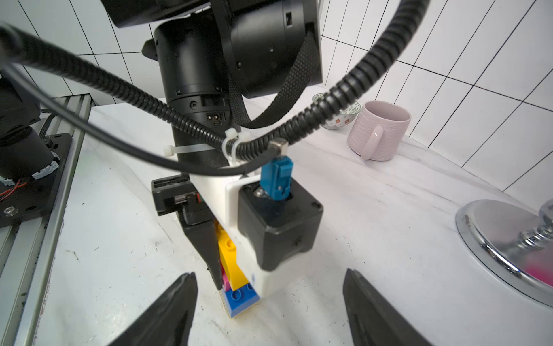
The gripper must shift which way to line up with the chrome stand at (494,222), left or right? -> Right.
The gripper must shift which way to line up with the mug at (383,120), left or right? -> Right.
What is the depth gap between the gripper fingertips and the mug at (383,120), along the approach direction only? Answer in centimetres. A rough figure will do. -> 30 centimetres.
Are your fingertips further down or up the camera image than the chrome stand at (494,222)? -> Down.
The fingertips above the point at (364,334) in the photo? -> Yes.
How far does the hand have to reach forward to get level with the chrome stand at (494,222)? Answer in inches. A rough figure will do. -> 7 inches.
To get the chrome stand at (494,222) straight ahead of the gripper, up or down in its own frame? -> Down.
